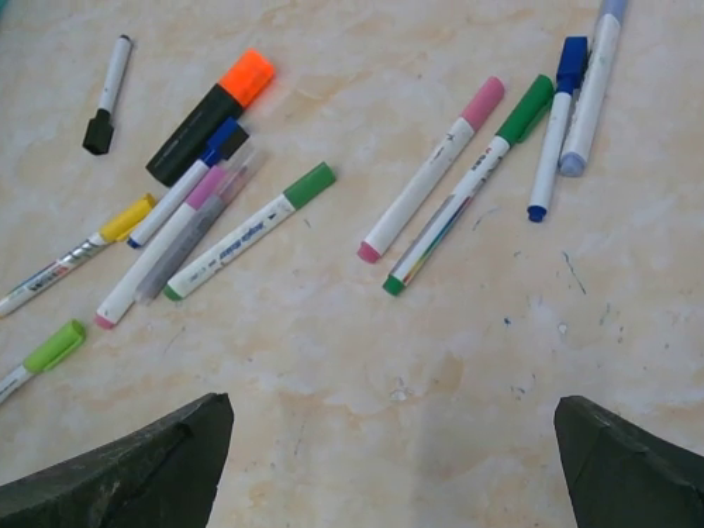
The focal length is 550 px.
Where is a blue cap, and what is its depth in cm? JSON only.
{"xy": [572, 61], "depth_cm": 28.5}
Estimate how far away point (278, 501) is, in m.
0.272
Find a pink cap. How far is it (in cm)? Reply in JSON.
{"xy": [483, 99], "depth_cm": 29.9}
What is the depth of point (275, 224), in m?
0.324
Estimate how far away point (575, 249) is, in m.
0.266
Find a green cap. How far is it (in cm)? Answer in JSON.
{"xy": [528, 109], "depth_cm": 28.7}
